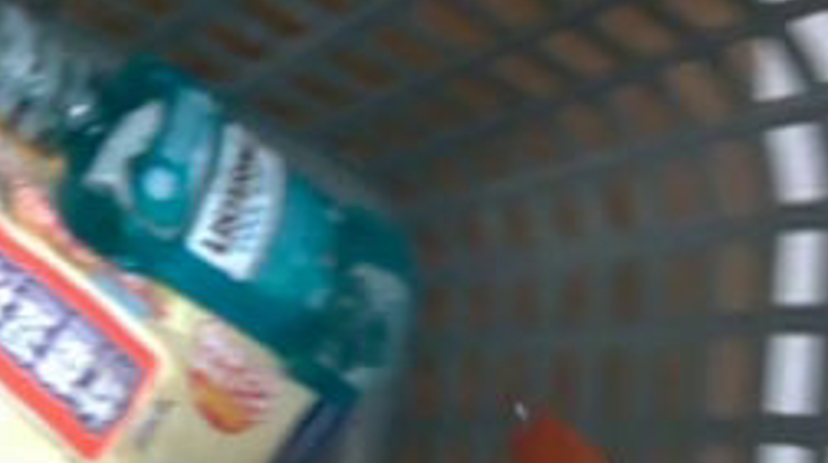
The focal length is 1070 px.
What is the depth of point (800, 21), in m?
0.333
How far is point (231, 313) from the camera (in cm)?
36.8
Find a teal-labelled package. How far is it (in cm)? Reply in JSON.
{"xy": [188, 201], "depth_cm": 35.1}
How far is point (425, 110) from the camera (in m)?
0.392
